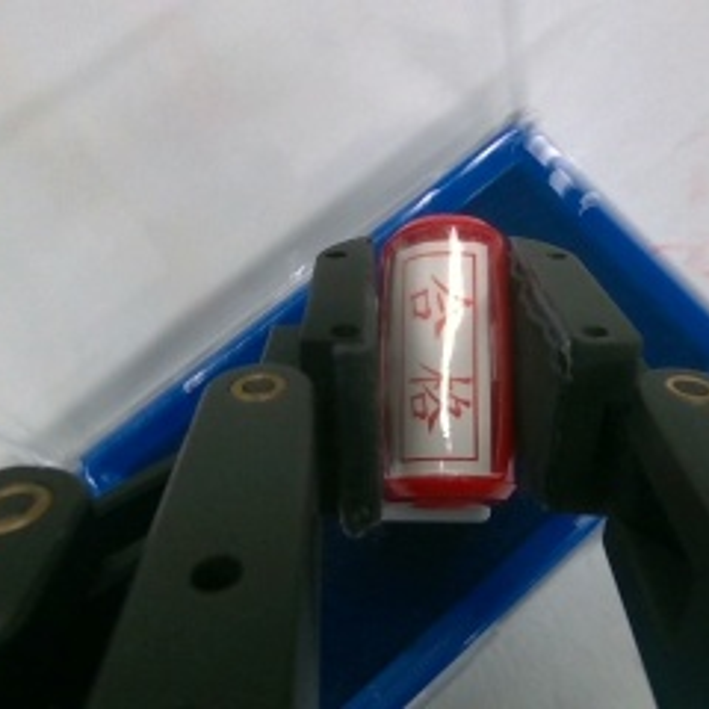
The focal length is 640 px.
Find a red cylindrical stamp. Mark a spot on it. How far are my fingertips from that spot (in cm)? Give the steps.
Where the fingertips would meet: pixel (424, 327), depth ≈ 10.8 cm
Red cylindrical stamp: pixel (444, 255), depth ≈ 10.7 cm
Ahead = object depth - fingertip depth = 10.7 - 10.8 = -0.1 cm
Right of the fingertips ≈ 0.3 cm
Down from the fingertips ≈ -1.2 cm
Total distance = √(ahead² + right² + down²) = √((-0.1)² + 0.3² + (-1.2)²) = 1.2 cm
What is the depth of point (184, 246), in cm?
16.7
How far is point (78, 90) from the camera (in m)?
0.178
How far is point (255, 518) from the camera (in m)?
0.060
